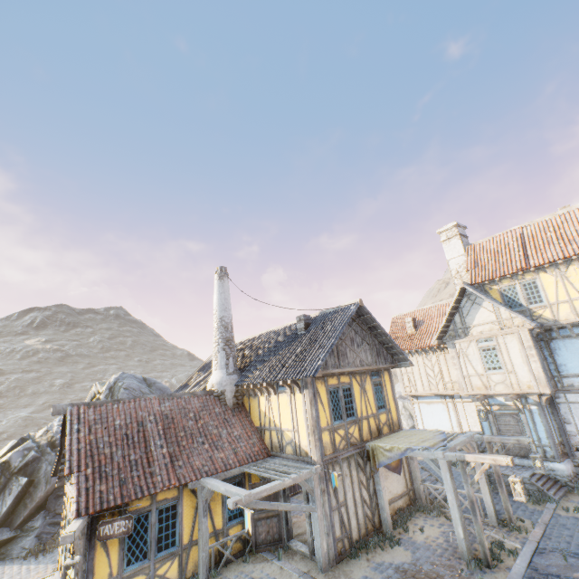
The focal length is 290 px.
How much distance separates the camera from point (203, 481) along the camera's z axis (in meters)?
9.83

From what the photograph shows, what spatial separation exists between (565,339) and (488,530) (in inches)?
376

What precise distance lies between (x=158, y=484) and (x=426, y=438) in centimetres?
967

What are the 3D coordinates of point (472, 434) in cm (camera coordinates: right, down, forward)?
(718, 569, 1134)

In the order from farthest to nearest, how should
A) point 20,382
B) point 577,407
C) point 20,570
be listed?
point 20,382
point 577,407
point 20,570

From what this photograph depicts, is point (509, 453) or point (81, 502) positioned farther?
point (509, 453)

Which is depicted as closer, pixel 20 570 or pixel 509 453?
pixel 20 570

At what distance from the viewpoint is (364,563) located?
9.27 metres

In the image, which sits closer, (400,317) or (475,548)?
(475,548)

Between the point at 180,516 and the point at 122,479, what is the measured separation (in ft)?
7.64

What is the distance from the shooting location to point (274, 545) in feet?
34.9

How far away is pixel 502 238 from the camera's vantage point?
56.9 feet

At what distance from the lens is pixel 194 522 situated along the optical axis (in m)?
9.78

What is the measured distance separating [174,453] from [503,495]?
39.3ft

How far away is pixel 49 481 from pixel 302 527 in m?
12.2

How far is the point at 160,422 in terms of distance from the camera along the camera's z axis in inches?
434

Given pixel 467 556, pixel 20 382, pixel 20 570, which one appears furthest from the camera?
pixel 20 382

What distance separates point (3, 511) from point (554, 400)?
25992mm

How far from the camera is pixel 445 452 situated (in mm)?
9664

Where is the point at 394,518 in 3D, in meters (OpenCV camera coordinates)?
(4.23, 9.21, 11.62)

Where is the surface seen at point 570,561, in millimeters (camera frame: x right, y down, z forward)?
(8081, 7821, 8328)

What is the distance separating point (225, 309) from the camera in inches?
594

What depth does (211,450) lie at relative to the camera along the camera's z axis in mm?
11047
